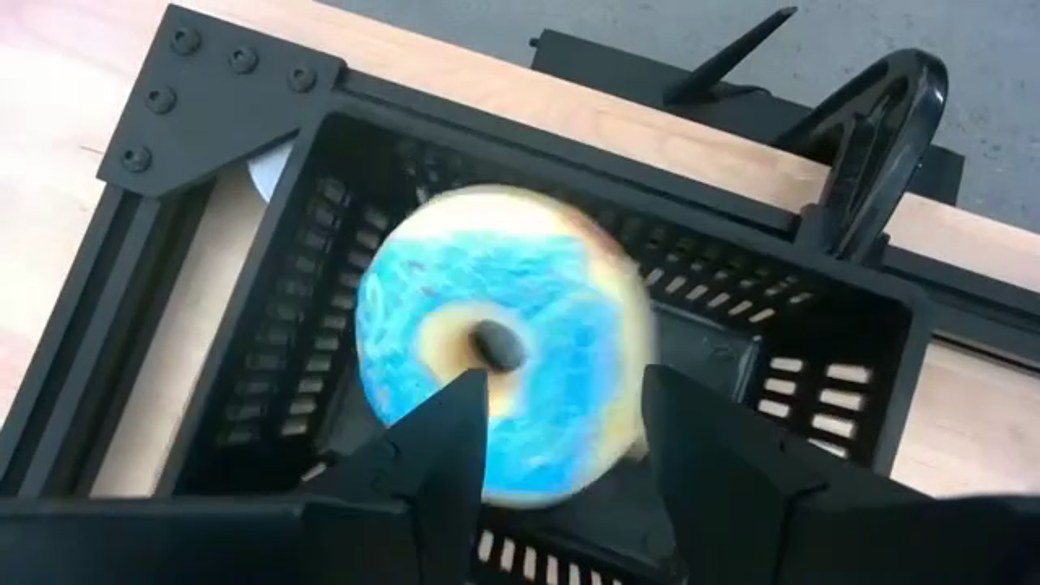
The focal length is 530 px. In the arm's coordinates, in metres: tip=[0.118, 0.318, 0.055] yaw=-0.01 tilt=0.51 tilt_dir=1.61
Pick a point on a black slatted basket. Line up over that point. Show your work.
Black slatted basket: at (792, 327)
Spot straight below the gripper: (567, 388)
Error right in the picture ≈ 0.066 m
Error up in the picture ≈ 0.017 m
Picture right, in the arm's axes = (cos(yaw), sin(yaw)) = (cos(-0.01), sin(-0.01)) = (1.000, -0.010)
Picture up, in the arm's axes = (-sin(yaw), cos(yaw)) = (0.010, 1.000)
Move = error right * picture right + error up * picture up = 0.066 * (1.000, -0.010) + 0.017 * (0.010, 1.000) = (0.066, 0.016) m
New position = tip + move = (0.118, 0.318) + (0.066, 0.016) = (0.184, 0.334) m
Length of the move = sqrt(0.066^2 + 0.016^2) = 0.068 m
Already lined up (within 0.02 m)? 0.068 >= 0.02, so no
